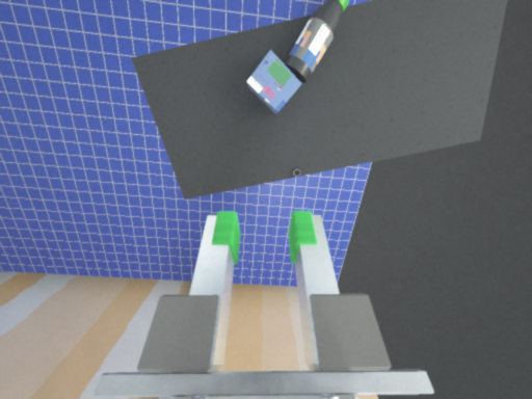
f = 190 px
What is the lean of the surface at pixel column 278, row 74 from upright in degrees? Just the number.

90

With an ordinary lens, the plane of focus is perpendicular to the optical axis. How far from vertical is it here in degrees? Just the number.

69

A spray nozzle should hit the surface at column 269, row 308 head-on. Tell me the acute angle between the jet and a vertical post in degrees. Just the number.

90

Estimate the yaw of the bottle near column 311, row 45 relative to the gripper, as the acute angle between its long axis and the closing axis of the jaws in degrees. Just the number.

57

